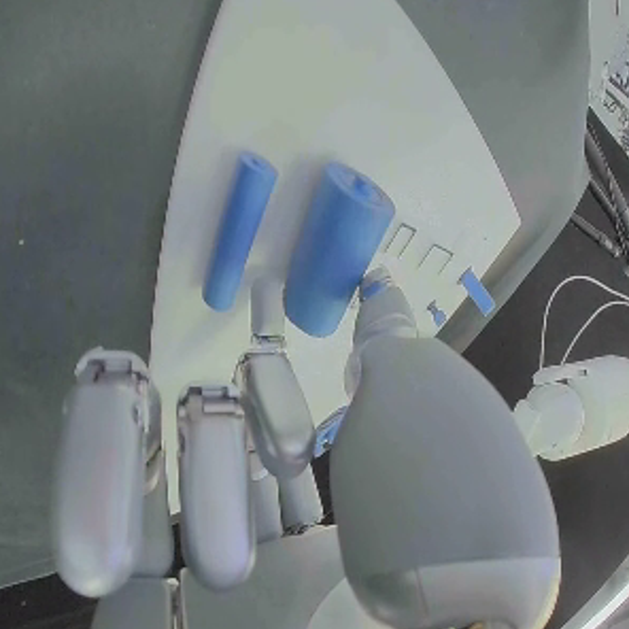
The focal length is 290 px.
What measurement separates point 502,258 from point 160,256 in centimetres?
43.2

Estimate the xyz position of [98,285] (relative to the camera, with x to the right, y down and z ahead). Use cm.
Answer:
(-8.3, -1.1, 9.4)

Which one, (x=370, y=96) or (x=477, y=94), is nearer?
(x=370, y=96)

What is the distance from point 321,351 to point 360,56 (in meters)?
0.17

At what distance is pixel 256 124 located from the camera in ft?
0.30

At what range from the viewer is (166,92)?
0.07 metres

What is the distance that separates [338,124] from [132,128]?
0.07 meters

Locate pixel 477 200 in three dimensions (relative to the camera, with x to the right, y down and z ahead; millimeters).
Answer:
(132, -79, 210)

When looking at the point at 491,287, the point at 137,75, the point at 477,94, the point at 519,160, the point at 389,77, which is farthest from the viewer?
the point at 491,287

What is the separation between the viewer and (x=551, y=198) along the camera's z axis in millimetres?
338

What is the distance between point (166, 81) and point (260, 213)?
46 millimetres

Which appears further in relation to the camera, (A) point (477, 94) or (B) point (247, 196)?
(A) point (477, 94)

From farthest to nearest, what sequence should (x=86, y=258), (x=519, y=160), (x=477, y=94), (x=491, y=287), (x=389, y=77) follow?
(x=491, y=287) > (x=519, y=160) > (x=477, y=94) > (x=389, y=77) > (x=86, y=258)

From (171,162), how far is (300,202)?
0.184 ft

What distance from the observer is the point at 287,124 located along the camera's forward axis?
0.10 meters

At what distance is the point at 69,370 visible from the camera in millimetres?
103

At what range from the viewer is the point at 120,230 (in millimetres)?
88

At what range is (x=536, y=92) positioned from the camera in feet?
0.53

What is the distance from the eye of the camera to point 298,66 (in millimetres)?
86

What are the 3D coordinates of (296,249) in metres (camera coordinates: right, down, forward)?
(-0.008, -0.024, 0.133)

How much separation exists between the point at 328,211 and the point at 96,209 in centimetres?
8.4

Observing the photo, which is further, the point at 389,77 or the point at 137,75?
the point at 389,77

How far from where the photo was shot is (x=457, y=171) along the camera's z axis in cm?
17.2
